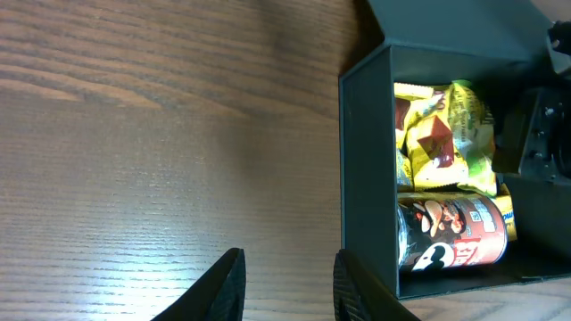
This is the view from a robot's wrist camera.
If the centre marker had to be moved to sit on the dark lid, should the marker go right or left?
Answer:
right
Would a small pan to the left move the dark lid closer to the edge of the picture?
Answer:
yes
